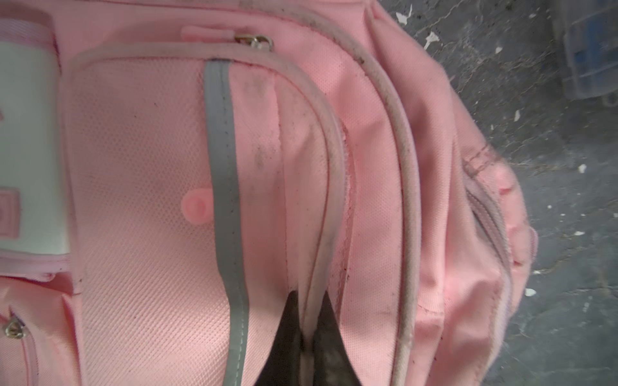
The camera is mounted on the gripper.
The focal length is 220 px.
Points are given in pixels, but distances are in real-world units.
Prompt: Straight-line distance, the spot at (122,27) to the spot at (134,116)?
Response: 1.5 inches.

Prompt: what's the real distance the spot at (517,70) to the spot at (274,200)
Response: 7.4 inches.

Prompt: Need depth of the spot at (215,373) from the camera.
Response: 4.1 inches.

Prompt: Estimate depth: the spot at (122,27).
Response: 3.6 inches.

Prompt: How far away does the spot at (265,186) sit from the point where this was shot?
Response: 3.7 inches.

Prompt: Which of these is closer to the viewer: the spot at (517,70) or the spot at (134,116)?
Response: The spot at (134,116).

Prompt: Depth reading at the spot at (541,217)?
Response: 6.6 inches.

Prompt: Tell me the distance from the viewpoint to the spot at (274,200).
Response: 3.8 inches.

